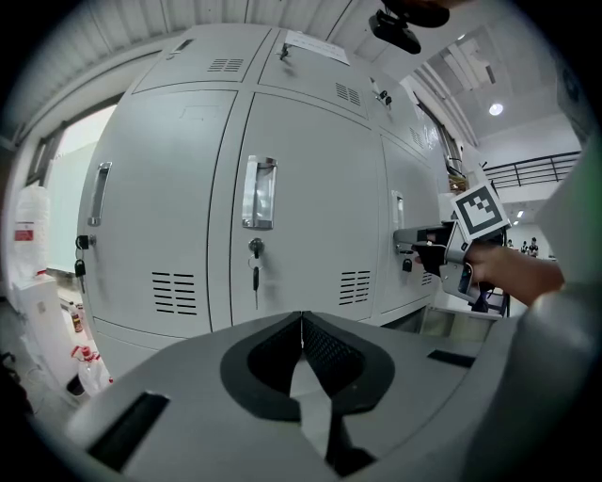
I'd like the distance from the camera to the chrome handle near (260, 193). A rough figure will do. It's roughly 190 millimeters from the lens.
how far away is point (327, 322) from the camera in this shot
A rough figure will do. Looks like 89 millimeters.
Find a dangling key and give the pixel. (256, 277)
